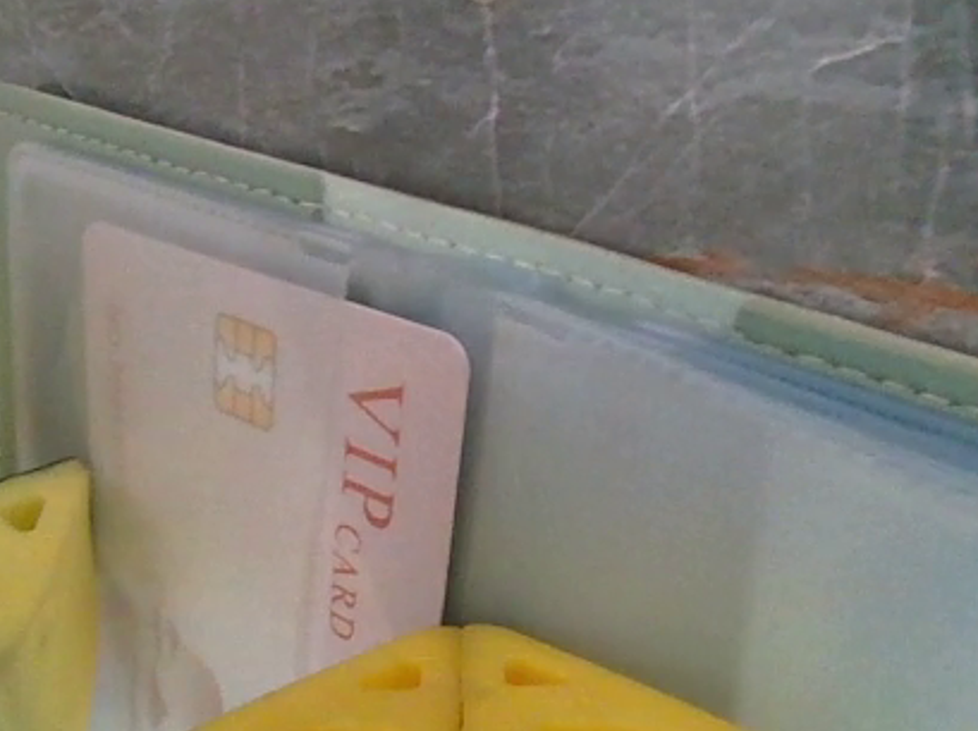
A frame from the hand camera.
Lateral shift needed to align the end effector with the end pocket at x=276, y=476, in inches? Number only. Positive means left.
0.8
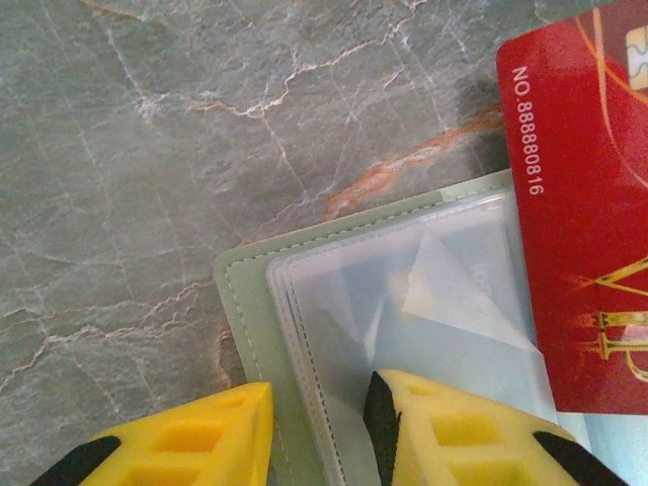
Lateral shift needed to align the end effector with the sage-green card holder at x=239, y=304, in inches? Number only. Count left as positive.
0.8
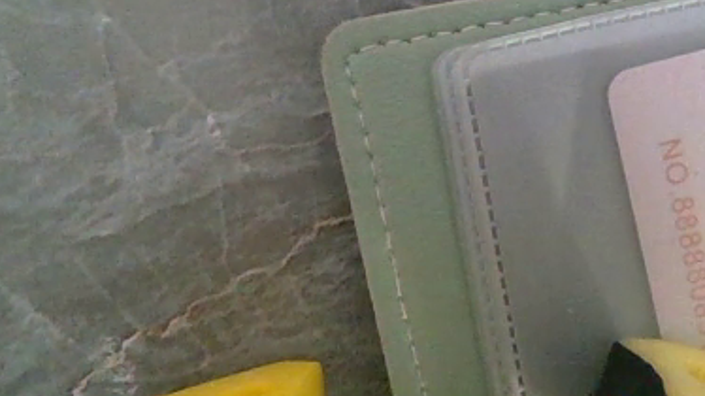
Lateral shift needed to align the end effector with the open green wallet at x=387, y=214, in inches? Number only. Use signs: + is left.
0.4
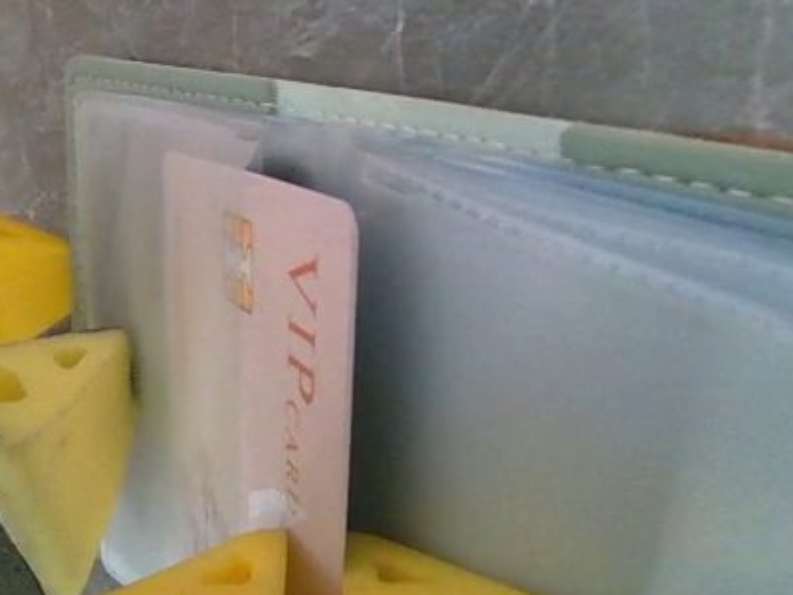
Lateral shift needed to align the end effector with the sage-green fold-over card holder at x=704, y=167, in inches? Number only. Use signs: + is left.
-1.3
